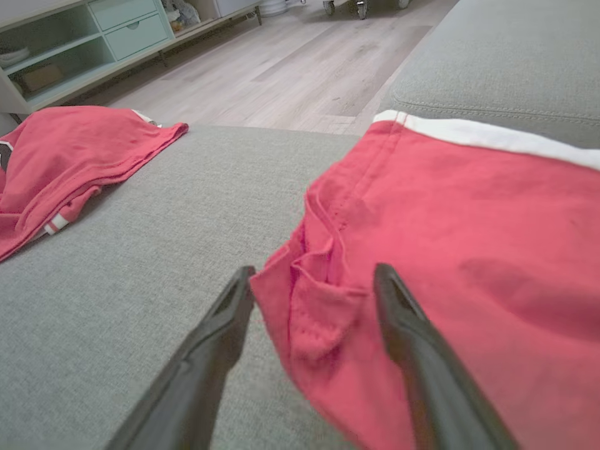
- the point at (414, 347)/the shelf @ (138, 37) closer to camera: The point at (414, 347).
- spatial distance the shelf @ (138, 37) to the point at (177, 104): 61 centimeters.
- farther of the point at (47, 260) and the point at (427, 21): The point at (427, 21).
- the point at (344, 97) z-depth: 132 centimeters.
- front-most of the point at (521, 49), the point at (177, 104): The point at (521, 49).
